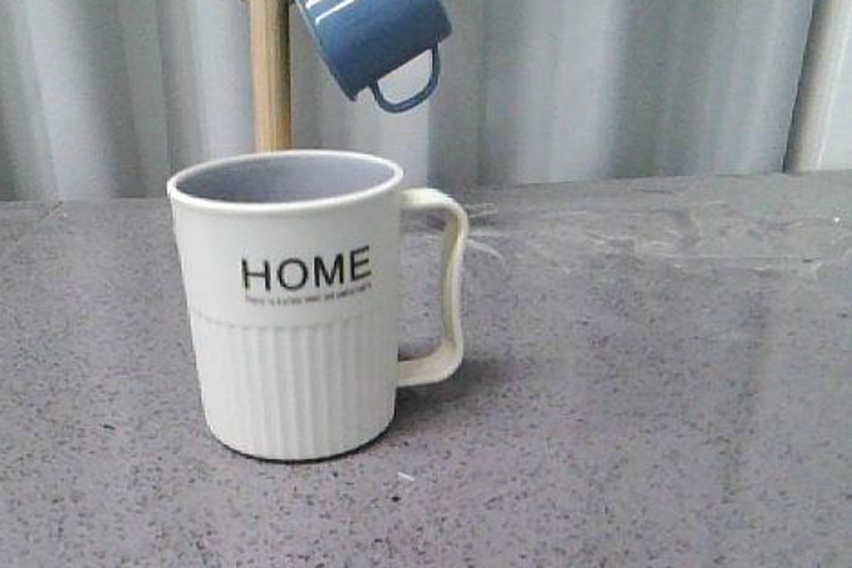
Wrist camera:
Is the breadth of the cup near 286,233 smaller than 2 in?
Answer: nope
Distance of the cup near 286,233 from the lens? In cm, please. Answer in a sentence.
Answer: Looking through the camera, the cup near 286,233 is about 26.8 cm away.
